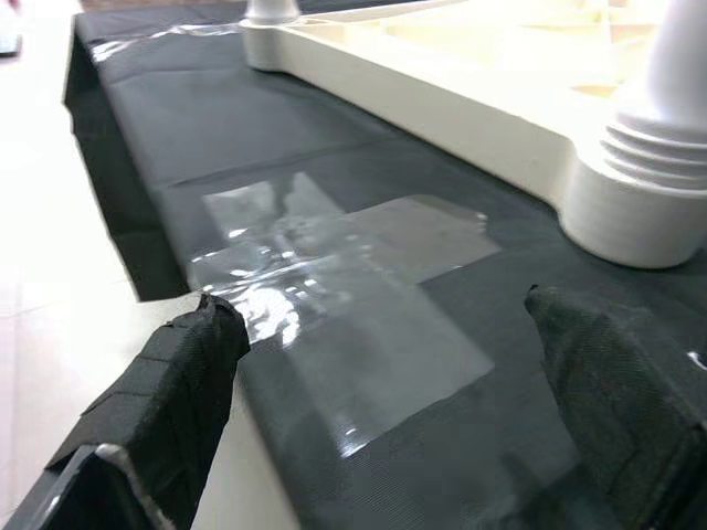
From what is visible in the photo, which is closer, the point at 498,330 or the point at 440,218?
the point at 498,330

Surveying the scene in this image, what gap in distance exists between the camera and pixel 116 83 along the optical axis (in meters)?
0.36

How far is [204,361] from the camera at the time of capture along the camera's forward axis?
0.08 meters

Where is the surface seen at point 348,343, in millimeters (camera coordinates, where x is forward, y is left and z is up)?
(152, 3, -27)

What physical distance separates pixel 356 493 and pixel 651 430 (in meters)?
0.07

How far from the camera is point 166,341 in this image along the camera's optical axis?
7.9cm

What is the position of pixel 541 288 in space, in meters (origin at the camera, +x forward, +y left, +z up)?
(0.102, -0.042, -0.005)

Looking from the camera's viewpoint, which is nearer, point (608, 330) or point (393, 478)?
point (608, 330)

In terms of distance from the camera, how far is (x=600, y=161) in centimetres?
18.0

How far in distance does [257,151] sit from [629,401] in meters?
0.24

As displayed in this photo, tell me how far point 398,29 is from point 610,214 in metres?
0.30

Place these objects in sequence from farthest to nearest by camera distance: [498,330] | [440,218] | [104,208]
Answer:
[104,208] → [440,218] → [498,330]

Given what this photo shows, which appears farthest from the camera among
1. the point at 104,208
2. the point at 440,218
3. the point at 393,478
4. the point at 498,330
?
the point at 104,208

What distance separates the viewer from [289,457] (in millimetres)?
123

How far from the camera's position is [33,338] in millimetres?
1019

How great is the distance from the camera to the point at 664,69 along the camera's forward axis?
0.515ft

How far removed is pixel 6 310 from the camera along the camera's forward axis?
108.9 cm

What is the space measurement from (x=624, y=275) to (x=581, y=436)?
12.0 centimetres

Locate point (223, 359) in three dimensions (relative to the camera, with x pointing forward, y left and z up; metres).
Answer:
(0.092, 0.028, -0.019)

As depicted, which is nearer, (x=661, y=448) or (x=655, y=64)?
(x=661, y=448)

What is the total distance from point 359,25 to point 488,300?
318 millimetres

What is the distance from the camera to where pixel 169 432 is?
0.07 m
